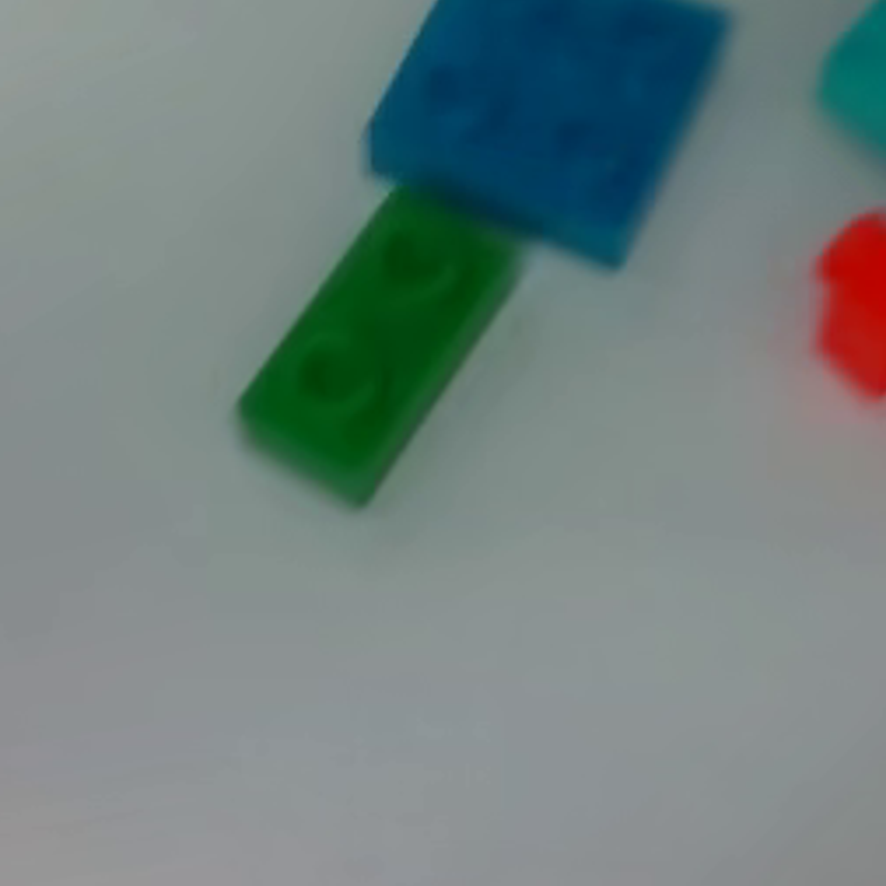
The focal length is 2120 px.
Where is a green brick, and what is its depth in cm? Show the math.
Location: (379, 344)
Endpoints: (292, 467), (465, 216)
Apparent size = √((465 - 292)² + (467 - 216)²) = 305 px
Actual size ≈ 3.4 cm
Distance from the camera = focal length · actual size / apparent size = 2120 · 3.4 / 305 = 23.6 cm
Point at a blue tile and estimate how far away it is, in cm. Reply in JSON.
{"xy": [544, 85], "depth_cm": 24.0}
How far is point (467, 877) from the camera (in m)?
0.21
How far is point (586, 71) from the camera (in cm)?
24.1
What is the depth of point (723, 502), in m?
0.23
